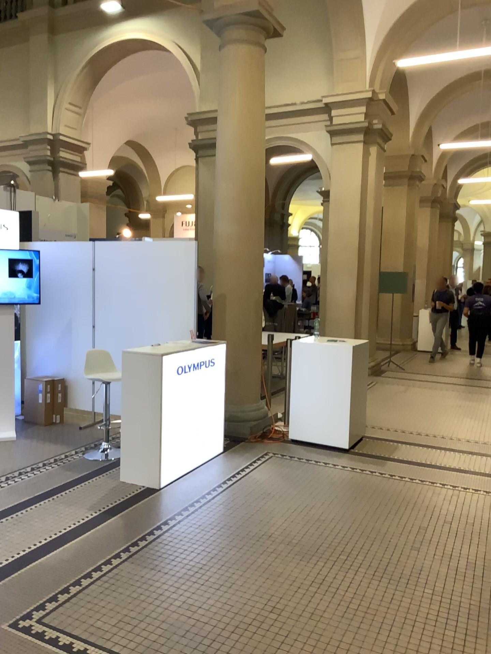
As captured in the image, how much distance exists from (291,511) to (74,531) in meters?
1.40

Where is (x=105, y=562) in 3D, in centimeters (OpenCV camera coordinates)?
(-77, 129, 296)

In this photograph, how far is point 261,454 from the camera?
482 cm

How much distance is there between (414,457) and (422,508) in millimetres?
971

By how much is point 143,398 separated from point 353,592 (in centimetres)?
205

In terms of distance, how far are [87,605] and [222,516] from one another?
46.2 inches

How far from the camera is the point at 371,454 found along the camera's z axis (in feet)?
15.8

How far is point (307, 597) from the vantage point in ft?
8.84

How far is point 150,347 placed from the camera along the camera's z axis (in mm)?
4215

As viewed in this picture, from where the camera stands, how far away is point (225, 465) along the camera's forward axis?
4555 millimetres

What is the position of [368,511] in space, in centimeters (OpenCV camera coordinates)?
(83, 127, 372)

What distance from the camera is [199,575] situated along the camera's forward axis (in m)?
2.86

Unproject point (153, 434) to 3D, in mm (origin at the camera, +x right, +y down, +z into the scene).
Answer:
(-696, 818, 4074)

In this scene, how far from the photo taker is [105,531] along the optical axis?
333 centimetres

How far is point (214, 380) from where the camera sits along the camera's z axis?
15.7ft

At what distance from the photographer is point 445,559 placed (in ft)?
10.1
